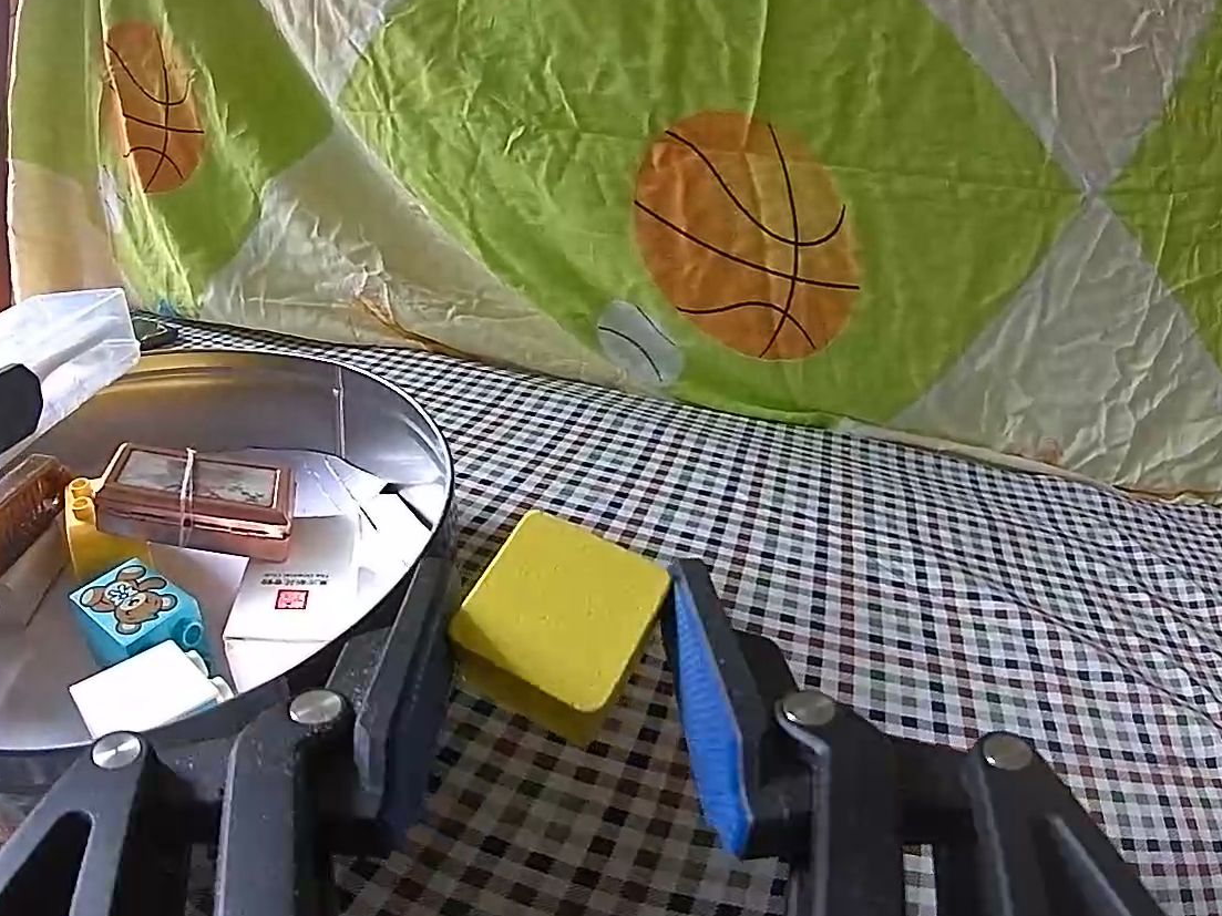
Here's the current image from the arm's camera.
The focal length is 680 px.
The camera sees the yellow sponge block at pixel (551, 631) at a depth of 10.5 cm.
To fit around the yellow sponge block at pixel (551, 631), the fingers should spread 2.9 cm.
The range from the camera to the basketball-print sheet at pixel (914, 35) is 33.8 cm.
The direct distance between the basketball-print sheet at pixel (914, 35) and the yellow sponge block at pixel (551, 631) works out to 41.9 cm.
